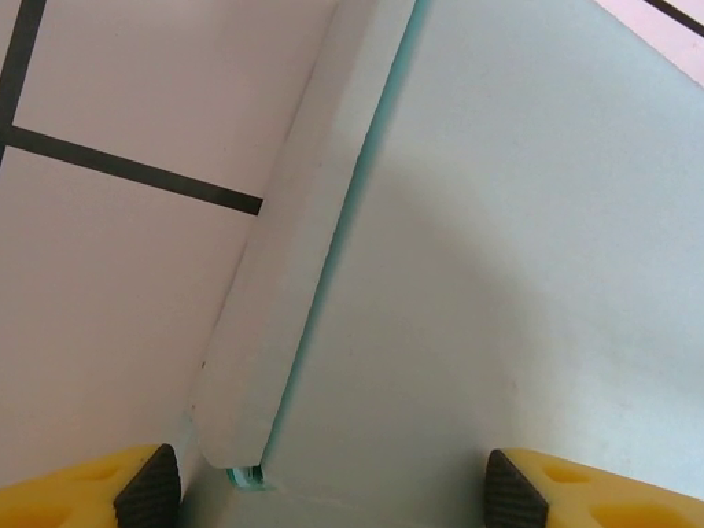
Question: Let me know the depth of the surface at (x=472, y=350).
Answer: roughly 99 mm

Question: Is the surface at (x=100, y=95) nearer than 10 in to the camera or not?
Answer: yes

